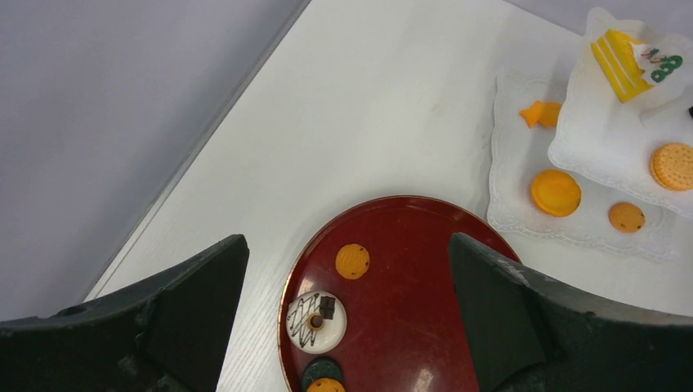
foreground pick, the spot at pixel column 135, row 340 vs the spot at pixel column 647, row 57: the spot at pixel column 135, row 340
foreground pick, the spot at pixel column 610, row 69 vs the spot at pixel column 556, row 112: the spot at pixel column 610, row 69
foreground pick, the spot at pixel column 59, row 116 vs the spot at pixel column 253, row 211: the spot at pixel column 59, row 116
